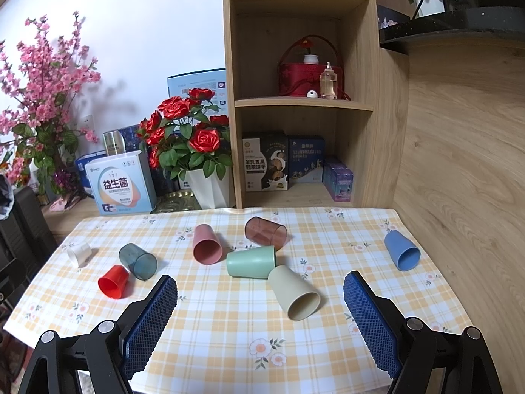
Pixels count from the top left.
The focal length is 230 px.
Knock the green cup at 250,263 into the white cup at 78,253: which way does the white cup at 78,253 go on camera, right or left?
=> Left
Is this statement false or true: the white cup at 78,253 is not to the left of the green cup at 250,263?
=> False
